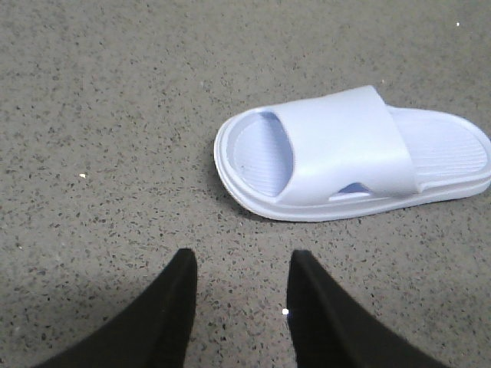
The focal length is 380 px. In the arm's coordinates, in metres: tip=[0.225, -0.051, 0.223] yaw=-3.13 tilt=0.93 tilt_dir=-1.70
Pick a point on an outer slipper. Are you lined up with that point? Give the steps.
Outer slipper: pixel (343, 155)
Going straight down, the gripper lands at: (196, 335)
Gap right in the picture ≈ 0.081 m
Gap up in the picture ≈ 0.106 m
Picture right, in the arm's axes = (cos(yaw), sin(yaw)) = (cos(-3.13), sin(-3.13)) = (-1.000, -0.012)
Picture up, in the arm's axes = (-sin(yaw), cos(yaw)) = (0.012, -1.000)
Move = gap right · picture right + gap up · picture up = 0.081 · (-1.000, -0.012) + 0.106 · (0.012, -1.000) = (-0.080, -0.107) m
Target = tip + move = (0.225, -0.051) + (-0.080, -0.107) = (0.145, -0.158) m
Length of the move = √((-0.080)² + (-0.107)²) = 0.134 m
Lined up (within 0.02 m)? 0.134 ≥ 0.02, so no
